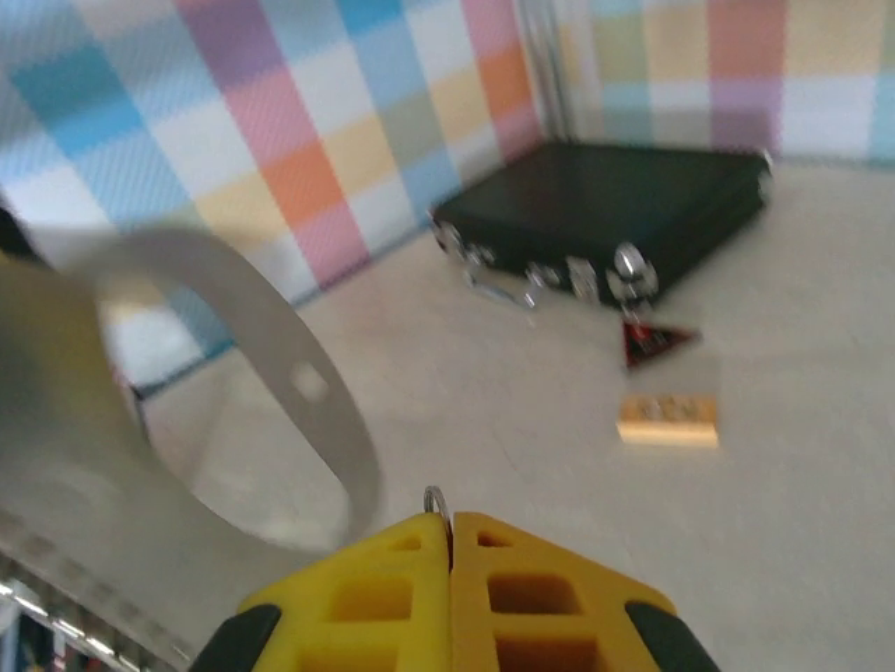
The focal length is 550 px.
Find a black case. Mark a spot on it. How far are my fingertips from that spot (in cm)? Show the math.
Where the fingertips would meet: pixel (449, 545), depth ~ 9.3 cm
Black case: pixel (616, 210), depth ~ 48.8 cm
Ahead = object depth - fingertip depth = 48.8 - 9.3 = 39.5 cm
Right of the fingertips ~ 15.4 cm
Down from the fingertips ~ -14.8 cm
Distance = sqrt(ahead**2 + right**2 + down**2) = sqrt(39.5**2 + 15.4**2 + (-14.8)**2) = 44.9 cm
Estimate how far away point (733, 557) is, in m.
0.29
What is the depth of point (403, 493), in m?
0.40
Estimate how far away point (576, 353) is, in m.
0.46
